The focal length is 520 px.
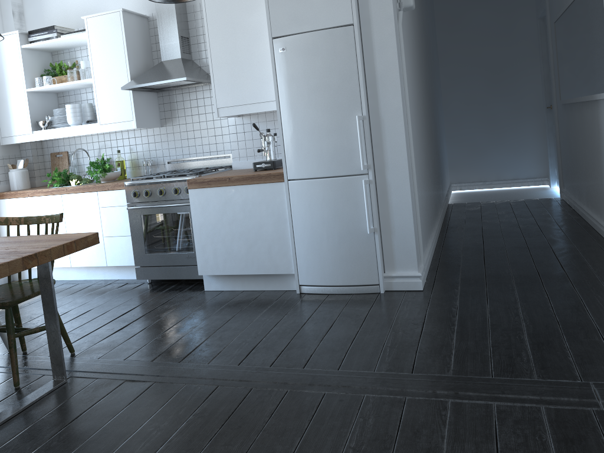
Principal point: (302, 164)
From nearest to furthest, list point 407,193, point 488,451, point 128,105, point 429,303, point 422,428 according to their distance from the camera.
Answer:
point 488,451 < point 422,428 < point 429,303 < point 407,193 < point 128,105

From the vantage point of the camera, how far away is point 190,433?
2.05m

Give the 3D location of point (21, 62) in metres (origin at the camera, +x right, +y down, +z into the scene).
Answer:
(-2.64, -0.96, 4.89)

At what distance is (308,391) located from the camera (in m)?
2.28

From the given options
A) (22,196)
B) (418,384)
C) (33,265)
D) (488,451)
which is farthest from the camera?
(22,196)

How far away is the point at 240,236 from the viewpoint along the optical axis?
12.5 feet

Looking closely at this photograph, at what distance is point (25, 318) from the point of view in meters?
3.80

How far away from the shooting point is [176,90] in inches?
190

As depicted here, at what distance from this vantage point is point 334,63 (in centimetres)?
346

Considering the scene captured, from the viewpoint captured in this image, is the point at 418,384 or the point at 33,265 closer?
the point at 418,384

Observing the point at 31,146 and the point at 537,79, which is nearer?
the point at 31,146

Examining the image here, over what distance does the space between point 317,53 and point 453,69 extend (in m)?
4.97

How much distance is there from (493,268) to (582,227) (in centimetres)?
152

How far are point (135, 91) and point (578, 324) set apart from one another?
3.76 metres

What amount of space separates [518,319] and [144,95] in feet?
11.6

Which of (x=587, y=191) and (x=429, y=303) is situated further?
(x=587, y=191)

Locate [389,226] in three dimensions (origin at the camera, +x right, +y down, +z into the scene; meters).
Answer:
(0.59, 0.42, 3.53)

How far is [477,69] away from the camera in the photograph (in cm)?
777

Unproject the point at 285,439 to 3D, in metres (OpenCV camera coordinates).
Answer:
(-0.06, 1.03, 1.94)

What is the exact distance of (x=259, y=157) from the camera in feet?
14.6

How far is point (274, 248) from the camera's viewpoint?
12.3 ft

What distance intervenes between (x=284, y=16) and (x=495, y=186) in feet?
17.7

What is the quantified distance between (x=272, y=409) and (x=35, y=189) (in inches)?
148
